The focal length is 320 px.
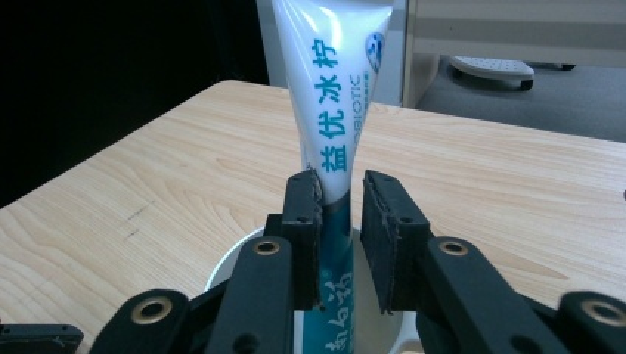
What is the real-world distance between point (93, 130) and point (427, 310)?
1.58m

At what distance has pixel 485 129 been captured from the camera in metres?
0.35

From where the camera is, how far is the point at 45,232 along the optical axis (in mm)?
300

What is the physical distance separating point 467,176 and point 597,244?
0.341ft

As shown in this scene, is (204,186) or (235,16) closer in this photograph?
(204,186)

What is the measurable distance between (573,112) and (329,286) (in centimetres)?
182.6

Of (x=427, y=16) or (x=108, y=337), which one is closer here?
(x=108, y=337)

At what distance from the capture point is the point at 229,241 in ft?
0.88

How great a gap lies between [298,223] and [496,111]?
173.0 cm

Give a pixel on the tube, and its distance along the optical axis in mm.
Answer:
(332, 111), 91 mm

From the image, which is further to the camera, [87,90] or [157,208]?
[87,90]

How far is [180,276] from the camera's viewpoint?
0.24 metres

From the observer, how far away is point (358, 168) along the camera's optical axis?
1.062 ft

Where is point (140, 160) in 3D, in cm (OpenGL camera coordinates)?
(-20.3, 2.0, -37.9)

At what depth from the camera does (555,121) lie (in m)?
1.41

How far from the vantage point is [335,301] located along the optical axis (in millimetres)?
95

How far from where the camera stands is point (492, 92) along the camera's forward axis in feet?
5.48

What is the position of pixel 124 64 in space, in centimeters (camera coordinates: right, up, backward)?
(-78.8, 47.4, -133.9)
